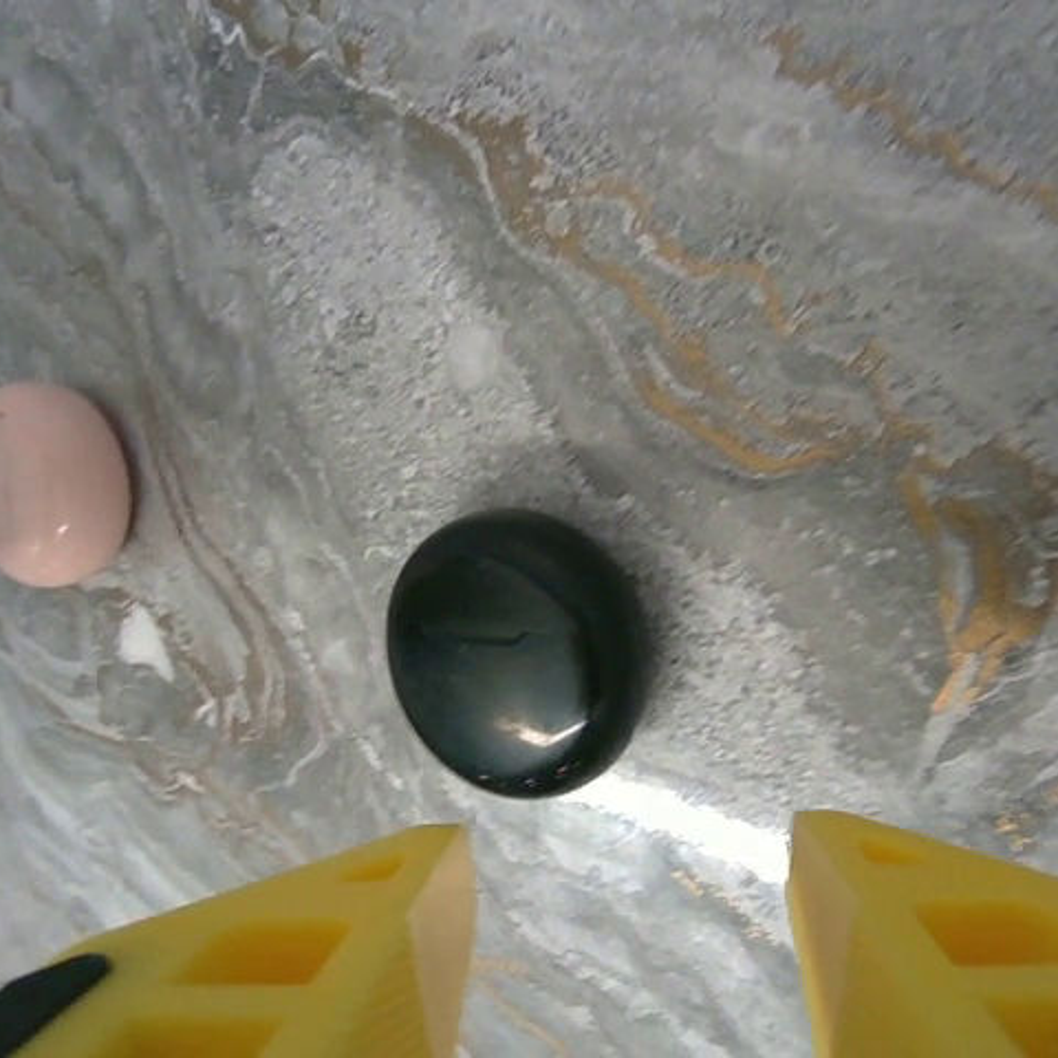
> The black puck at (516, 629) width, in mm?
45 mm
> Compute the depth of the black puck at (516, 629) in camera coordinates. Give it in mm.
136 mm
